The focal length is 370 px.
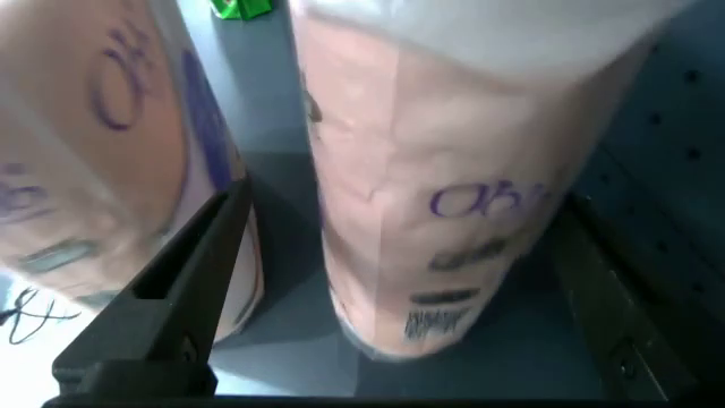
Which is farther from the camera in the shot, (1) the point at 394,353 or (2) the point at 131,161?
(1) the point at 394,353

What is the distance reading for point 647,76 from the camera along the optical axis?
0.560 ft

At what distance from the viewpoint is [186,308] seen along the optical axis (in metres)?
0.082

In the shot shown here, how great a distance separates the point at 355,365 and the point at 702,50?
209 mm

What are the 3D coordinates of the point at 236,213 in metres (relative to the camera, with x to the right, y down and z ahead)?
(-0.039, 0.003, 0.115)

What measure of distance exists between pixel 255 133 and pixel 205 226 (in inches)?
9.15

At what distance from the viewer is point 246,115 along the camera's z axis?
1.097ft

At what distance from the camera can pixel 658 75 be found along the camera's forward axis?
0.166 meters

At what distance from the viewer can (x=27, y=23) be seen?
0.074 metres

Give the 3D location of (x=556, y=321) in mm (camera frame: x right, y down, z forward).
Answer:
(106, 65, 203)

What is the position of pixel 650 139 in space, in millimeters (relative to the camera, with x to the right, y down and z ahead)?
(132, -29, 170)

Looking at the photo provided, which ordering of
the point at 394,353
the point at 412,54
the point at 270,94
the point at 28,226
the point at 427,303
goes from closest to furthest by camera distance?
1. the point at 412,54
2. the point at 28,226
3. the point at 427,303
4. the point at 394,353
5. the point at 270,94

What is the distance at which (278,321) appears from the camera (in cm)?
20.6

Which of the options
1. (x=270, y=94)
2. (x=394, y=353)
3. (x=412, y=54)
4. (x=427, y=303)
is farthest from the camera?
(x=270, y=94)

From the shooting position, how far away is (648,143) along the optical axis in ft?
0.560

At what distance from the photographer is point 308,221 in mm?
253

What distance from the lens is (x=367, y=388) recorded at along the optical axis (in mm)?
187

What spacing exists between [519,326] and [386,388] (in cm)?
7.9

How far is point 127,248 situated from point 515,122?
0.119m

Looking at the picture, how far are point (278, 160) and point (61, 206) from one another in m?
0.206

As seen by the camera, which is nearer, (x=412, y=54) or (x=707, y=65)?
(x=412, y=54)

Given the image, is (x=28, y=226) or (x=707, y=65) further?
(x=707, y=65)

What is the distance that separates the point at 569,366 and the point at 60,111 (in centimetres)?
23.1
